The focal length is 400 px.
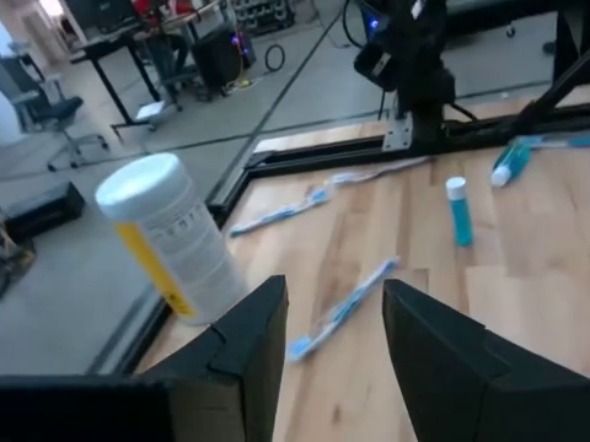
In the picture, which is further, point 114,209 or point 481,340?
point 114,209

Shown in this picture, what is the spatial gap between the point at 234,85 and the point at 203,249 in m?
4.57

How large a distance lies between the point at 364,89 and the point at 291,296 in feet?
10.34

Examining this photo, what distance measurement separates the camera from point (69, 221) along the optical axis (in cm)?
322.7

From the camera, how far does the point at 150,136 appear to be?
13.585 ft

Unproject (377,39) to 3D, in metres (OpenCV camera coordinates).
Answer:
(0.101, -0.220, 0.481)

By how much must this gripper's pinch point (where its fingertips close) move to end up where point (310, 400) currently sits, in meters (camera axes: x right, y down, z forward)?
(0.005, 0.166, 0.300)

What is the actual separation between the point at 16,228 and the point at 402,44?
3.60 m

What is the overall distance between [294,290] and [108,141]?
4.56 m

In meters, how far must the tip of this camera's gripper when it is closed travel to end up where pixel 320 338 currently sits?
0.37

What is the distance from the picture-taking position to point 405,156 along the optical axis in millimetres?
720

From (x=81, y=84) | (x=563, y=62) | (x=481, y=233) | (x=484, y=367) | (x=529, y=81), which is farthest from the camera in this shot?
(x=81, y=84)

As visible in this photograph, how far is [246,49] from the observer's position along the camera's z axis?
4982 mm

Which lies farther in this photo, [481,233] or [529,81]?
[529,81]

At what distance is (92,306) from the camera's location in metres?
2.21

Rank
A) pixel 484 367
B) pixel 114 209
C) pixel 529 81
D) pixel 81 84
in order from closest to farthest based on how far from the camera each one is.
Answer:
pixel 484 367, pixel 114 209, pixel 529 81, pixel 81 84

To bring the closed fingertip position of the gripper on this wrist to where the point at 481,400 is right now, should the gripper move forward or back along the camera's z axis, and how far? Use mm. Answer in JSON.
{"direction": "back", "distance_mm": 51}

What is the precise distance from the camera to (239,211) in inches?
29.73

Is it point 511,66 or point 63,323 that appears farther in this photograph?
point 511,66

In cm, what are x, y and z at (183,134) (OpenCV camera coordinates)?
(-108.3, -84.4, 389.6)

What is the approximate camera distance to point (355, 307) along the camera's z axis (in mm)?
487

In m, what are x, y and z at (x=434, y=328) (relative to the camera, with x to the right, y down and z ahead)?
(0.027, 0.020, 0.075)

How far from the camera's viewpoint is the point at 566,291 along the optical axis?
415 millimetres

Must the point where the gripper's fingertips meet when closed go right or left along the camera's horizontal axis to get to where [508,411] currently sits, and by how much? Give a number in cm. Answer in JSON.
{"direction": "right", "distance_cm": 1.7}

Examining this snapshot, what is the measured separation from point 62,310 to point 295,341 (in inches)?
89.23

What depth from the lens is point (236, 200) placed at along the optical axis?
2.579 ft

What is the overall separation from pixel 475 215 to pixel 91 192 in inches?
138.83
